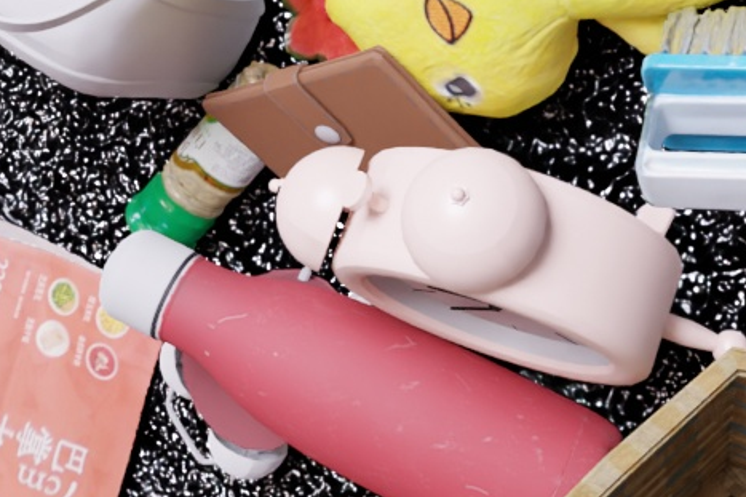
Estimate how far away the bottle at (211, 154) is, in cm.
73.5
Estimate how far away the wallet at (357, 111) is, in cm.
66.0
